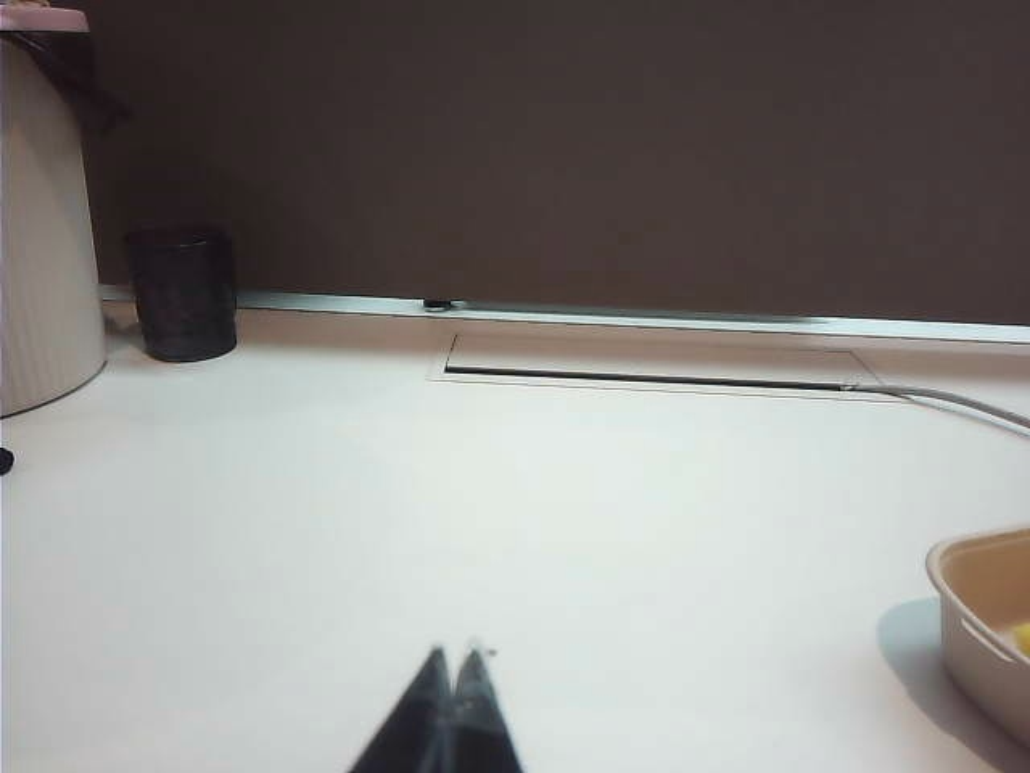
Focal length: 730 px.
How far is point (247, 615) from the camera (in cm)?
34.6
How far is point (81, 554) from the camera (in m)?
0.380
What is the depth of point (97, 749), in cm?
27.7
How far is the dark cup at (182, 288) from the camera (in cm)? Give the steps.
Physical span ~ 11.3 cm
Edge pixels: (178, 227), (188, 361)
Span in the image = sqrt((188 - 178)**2 + (361 - 227)**2) = 134 px
Depth = focal length * physical span / span in the image = 730 * 11.3 / 134 = 61.6 cm
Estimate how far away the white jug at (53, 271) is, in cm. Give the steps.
Physical span ~ 21.5 cm
Edge pixels: (53, 87), (53, 400)
Span in the image = 400 - 87 = 313 px
Depth = focal length * physical span / span in the image = 730 * 21.5 / 313 = 50.1 cm
